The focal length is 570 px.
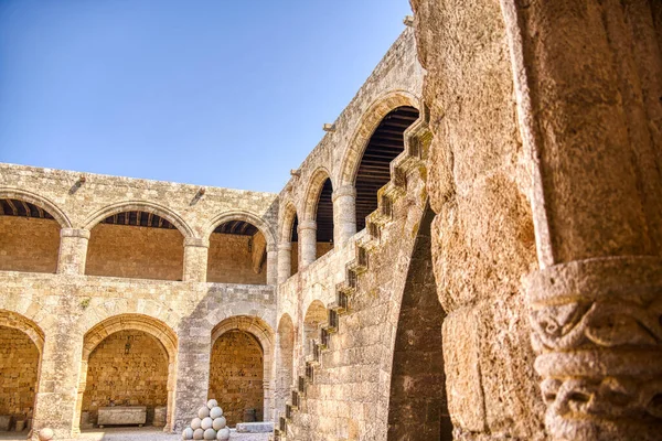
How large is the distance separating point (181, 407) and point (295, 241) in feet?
23.7

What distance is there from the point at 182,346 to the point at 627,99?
1448 centimetres

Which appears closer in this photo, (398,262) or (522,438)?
(522,438)

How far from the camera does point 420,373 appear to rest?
388 cm

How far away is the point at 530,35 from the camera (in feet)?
5.17

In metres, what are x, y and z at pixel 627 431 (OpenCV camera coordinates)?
(0.64, 0.46, 1.23)

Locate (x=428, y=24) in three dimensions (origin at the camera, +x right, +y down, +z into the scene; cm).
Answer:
(40, -80, 232)

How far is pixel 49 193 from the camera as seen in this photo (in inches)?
577

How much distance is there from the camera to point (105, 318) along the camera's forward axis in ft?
47.0

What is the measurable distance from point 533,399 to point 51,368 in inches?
562

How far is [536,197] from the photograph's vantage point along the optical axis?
4.81 feet

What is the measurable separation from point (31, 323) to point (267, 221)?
668cm

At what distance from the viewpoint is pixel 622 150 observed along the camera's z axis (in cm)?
144

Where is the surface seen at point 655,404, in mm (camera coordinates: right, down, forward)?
(714, 404, 1253)

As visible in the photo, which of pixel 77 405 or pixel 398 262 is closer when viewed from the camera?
pixel 398 262

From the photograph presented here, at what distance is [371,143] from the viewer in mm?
12586

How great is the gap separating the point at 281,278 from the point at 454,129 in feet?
47.7

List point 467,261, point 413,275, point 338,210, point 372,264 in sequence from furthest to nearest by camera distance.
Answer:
point 338,210 > point 372,264 > point 413,275 > point 467,261

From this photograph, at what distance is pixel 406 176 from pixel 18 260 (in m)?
16.6

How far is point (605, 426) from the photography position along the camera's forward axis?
4.11ft

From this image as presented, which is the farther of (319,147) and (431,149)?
(319,147)

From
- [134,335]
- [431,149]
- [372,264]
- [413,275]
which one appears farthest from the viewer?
[134,335]

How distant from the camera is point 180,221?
15.8 metres
